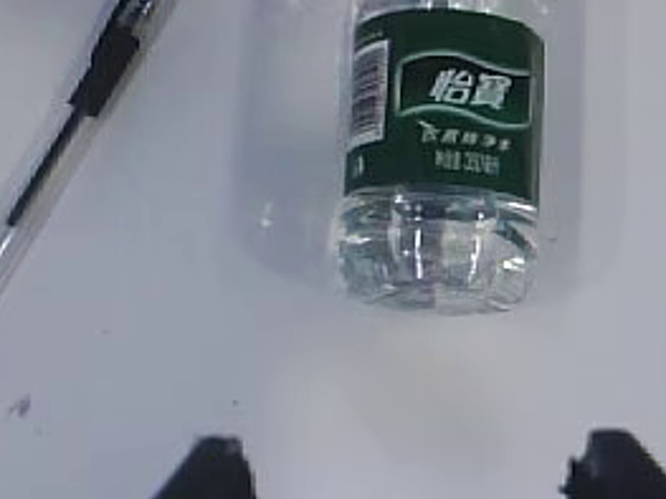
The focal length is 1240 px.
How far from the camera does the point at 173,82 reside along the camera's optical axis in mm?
418

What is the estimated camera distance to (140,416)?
15.61 inches

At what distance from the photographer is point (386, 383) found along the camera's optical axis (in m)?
0.398

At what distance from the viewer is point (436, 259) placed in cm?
35.4

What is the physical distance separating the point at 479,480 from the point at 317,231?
9.5 cm

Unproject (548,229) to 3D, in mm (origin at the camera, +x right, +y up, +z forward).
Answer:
(71, 7, 407)

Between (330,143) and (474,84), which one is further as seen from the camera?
(330,143)

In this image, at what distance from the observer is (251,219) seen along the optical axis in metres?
0.409

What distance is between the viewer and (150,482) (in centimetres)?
39.3

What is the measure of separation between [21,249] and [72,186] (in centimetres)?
2.6

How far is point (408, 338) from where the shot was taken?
400 millimetres

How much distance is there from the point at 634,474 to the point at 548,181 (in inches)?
12.25

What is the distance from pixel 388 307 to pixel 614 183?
0.086 metres

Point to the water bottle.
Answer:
(446, 59)

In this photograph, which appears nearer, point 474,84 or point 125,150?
point 474,84

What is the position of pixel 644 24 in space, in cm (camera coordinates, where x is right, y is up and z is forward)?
(10.7, 7.8, 42.0)

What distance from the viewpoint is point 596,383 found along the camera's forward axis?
0.396 m
